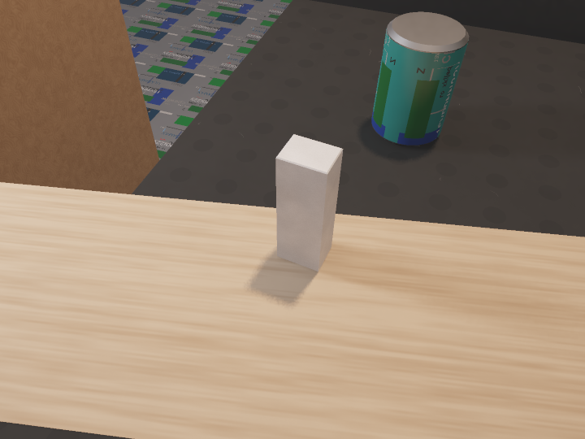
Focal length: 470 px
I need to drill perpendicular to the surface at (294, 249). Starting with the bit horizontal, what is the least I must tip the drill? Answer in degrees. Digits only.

0

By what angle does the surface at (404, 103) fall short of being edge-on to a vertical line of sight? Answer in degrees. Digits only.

0

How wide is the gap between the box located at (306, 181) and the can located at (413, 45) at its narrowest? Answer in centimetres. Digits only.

15.4

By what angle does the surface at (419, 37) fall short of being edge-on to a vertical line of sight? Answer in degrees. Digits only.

90

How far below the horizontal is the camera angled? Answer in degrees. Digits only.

47

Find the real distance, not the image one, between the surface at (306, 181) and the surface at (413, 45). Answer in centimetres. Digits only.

18.5

